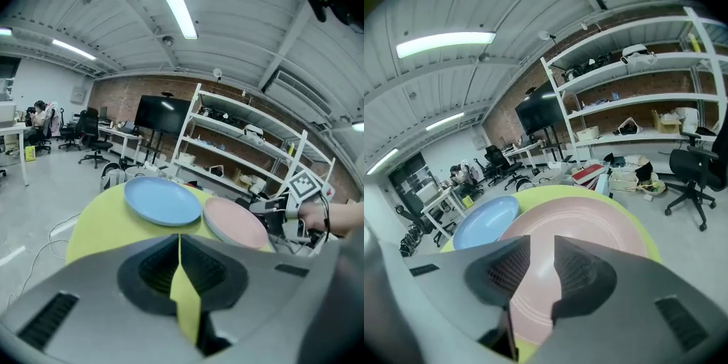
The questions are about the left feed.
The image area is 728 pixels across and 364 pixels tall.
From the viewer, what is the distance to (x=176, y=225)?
0.239 meters

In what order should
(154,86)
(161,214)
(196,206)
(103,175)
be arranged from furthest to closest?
(154,86)
(103,175)
(196,206)
(161,214)

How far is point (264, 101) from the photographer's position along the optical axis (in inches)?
64.15

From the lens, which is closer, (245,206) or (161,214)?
(161,214)

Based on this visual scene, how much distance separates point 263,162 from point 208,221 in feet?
7.918

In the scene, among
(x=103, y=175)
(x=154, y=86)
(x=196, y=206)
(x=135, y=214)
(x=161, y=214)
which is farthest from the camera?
(x=154, y=86)

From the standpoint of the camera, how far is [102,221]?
7.46 inches

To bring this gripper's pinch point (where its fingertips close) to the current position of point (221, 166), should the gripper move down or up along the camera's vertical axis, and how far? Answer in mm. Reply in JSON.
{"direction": "up", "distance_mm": 314}

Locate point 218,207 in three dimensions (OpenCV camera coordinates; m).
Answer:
(0.147, 0.102, 0.413)

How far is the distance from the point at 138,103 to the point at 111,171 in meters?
2.404

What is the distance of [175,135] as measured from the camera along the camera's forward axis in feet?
6.348

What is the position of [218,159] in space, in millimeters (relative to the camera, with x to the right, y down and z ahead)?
(786, -496, 2207)

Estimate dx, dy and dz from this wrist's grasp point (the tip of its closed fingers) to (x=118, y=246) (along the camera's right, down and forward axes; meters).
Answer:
(-0.120, 0.065, 0.050)

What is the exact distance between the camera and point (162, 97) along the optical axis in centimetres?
177.3

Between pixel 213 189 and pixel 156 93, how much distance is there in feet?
9.026

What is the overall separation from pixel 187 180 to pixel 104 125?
2869 mm

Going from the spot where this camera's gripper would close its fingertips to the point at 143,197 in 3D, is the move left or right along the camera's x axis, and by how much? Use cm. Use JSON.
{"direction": "left", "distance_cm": 12.5}

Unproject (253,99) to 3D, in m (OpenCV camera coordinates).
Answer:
(1.524, -1.737, 1.698)

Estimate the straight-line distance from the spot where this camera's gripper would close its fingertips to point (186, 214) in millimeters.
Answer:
209

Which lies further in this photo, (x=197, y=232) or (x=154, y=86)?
(x=154, y=86)

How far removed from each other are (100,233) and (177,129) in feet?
6.697

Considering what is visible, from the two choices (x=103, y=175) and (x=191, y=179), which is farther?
(x=191, y=179)

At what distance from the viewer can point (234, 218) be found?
39.2cm

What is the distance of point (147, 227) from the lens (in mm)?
228

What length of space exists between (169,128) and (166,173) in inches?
40.14

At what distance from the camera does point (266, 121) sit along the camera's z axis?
140.6 centimetres

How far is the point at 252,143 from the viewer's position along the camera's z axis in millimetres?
1772
